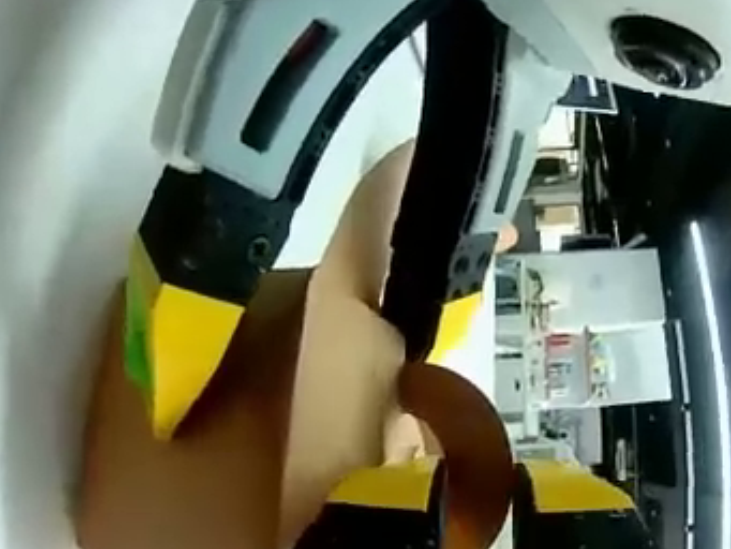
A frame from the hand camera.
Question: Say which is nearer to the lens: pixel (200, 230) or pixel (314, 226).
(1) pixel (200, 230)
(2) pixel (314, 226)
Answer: 1

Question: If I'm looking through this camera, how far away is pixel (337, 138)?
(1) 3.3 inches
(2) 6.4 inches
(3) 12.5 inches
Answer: 3

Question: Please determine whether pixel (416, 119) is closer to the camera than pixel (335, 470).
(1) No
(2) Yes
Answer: 1

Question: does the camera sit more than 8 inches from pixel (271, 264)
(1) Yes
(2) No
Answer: 2

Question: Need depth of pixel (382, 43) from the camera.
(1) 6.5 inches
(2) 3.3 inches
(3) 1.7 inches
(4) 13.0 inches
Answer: 2

